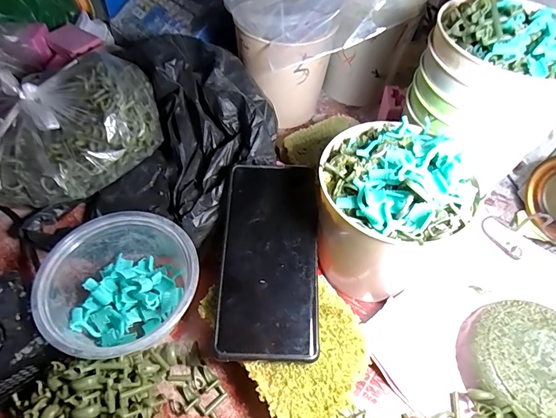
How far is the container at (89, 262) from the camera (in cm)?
30.6
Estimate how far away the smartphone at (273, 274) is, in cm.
29.8
